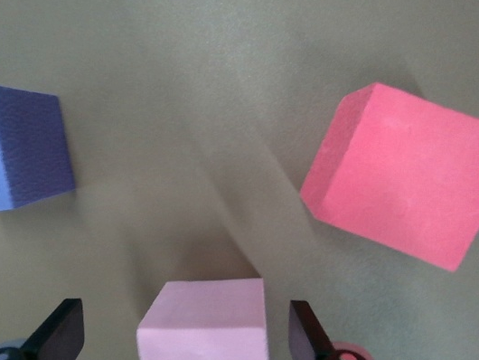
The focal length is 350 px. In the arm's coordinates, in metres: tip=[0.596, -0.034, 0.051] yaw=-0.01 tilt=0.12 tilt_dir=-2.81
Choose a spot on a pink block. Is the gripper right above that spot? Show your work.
Pink block: at (400, 176)
Spot straight below the gripper: (191, 303)
Offset right in the picture ≈ 0.091 m
Offset up in the picture ≈ 0.068 m
Picture right, in the arm's axes = (cos(yaw), sin(yaw)) = (cos(-0.01), sin(-0.01)) = (1.000, -0.010)
Picture up, in the arm's axes = (-sin(yaw), cos(yaw)) = (0.010, 1.000)
Move = offset right × picture right + offset up × picture up = 0.091 × (1.000, -0.010) + 0.068 × (0.010, 1.000) = (0.092, 0.067) m
New position = tip + move = (0.596, -0.034) + (0.092, 0.067) = (0.688, 0.033) m
Length of the move = √(0.092² + 0.067²) = 0.114 m
Lined up (within 0.02 m)? 0.114 ≥ 0.02, so no
